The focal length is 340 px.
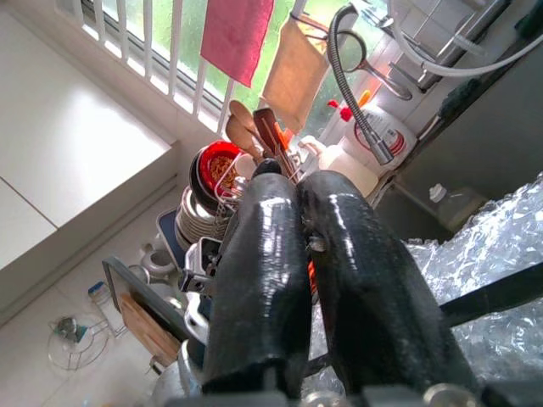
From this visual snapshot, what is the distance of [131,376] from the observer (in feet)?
3.355

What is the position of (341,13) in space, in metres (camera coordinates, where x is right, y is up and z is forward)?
(0.108, 0.288, 0.525)

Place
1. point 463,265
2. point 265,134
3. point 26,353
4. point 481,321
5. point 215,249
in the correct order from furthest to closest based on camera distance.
1. point 26,353
2. point 265,134
3. point 215,249
4. point 463,265
5. point 481,321

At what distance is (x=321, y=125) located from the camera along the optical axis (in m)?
0.907

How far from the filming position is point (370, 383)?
0.217 feet

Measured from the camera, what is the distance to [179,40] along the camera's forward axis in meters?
0.903

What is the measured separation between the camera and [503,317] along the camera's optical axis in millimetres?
101

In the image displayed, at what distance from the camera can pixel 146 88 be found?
1056 millimetres

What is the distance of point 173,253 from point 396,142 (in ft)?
2.703

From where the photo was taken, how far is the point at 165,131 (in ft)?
3.716

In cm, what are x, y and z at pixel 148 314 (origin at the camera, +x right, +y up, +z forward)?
(-26.1, -24.8, 69.8)

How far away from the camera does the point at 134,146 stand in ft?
3.559

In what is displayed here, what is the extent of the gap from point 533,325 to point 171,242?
116.2 cm

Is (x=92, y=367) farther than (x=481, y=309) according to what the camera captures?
Yes

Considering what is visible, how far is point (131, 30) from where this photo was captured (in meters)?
1.006

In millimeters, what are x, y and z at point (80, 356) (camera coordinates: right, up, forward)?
(-589, -492, 1013)

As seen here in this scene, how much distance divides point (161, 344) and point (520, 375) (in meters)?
0.743

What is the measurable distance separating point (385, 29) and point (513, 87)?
8.14 inches

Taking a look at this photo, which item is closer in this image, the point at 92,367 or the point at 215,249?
the point at 215,249

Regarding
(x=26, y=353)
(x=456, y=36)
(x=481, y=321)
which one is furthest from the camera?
(x=26, y=353)

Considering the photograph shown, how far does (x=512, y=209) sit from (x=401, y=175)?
21.54 inches

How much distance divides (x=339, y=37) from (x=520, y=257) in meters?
0.620

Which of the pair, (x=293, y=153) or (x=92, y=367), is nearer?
(x=293, y=153)
